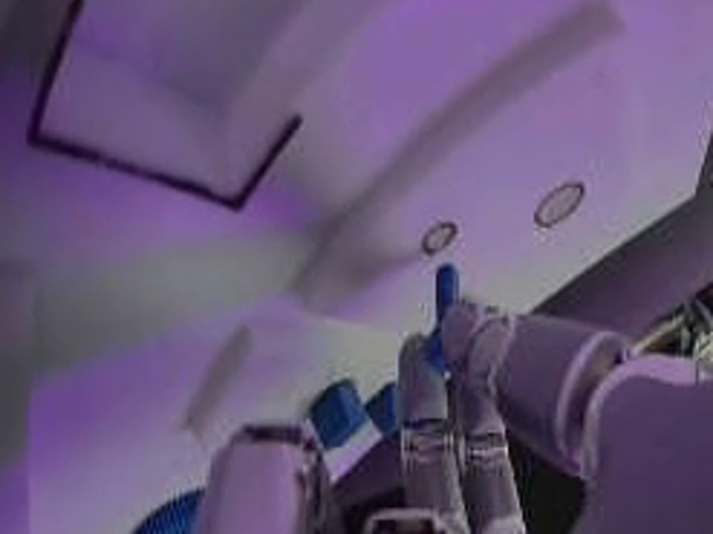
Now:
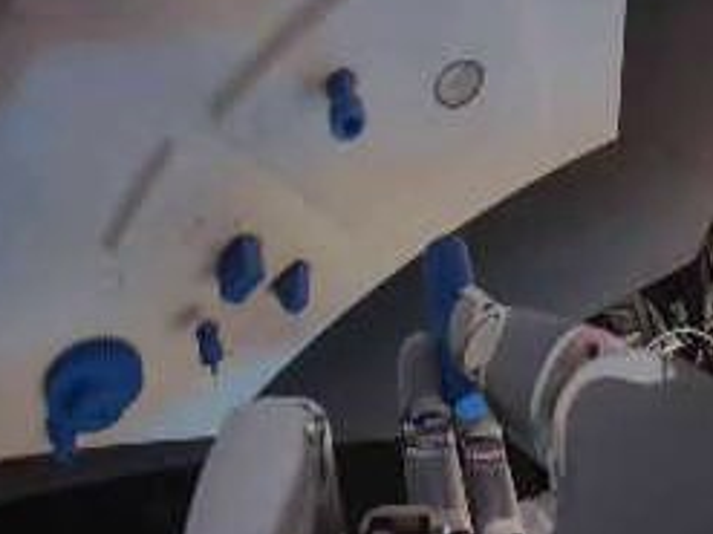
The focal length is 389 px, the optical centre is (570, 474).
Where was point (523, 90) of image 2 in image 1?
[617, 188]
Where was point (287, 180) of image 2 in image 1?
[379, 327]
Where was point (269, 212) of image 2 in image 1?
[361, 355]
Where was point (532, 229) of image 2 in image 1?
[605, 284]
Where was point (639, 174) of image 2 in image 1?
[708, 215]
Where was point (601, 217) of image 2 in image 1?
[669, 257]
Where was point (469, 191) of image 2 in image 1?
[553, 278]
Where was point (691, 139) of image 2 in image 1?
out of view
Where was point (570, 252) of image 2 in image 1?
[636, 290]
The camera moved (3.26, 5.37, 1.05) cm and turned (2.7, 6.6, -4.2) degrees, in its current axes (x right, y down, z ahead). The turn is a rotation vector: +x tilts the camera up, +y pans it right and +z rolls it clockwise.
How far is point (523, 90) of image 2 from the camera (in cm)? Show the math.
Match in image 1: (617, 188)
Lens distortion: too large to triangulate
Depth by eye ≈ 15.2 cm
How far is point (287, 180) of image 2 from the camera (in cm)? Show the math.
Match in image 1: (379, 327)
Lens distortion: too large to triangulate
Depth by eye ≈ 12.1 cm
